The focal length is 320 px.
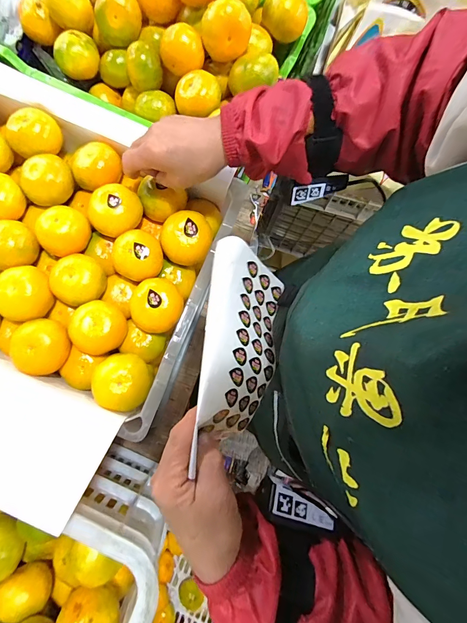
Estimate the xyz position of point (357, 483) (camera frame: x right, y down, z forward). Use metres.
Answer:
(0.076, 0.110, 0.219)

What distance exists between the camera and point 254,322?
35.0 centimetres

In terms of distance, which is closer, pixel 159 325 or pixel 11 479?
pixel 11 479

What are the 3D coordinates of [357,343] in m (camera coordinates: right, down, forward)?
(0.076, 0.020, 0.215)

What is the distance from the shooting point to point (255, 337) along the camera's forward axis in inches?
13.43

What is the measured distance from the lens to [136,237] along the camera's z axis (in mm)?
391

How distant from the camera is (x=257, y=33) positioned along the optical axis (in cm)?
47.5

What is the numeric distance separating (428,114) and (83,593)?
0.574 meters

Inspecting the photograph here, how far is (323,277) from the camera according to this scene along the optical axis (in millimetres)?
306

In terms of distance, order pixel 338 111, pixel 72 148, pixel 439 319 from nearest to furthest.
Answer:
pixel 439 319 < pixel 338 111 < pixel 72 148

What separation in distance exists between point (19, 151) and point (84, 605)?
543mm

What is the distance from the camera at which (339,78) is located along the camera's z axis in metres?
0.307

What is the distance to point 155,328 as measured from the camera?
0.389 metres

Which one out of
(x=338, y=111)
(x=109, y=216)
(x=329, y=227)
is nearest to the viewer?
(x=338, y=111)

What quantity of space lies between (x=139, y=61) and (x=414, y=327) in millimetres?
512

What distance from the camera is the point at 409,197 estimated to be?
0.918ft

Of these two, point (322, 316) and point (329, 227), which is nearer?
point (322, 316)

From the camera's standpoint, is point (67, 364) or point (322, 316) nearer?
point (322, 316)

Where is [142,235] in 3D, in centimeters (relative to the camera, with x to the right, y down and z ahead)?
(-12.0, -9.8, 39.5)

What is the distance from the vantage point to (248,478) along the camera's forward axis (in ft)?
4.045

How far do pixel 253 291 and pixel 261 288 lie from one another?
0.016 m

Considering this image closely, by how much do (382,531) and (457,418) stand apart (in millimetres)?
90

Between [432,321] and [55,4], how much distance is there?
0.637m
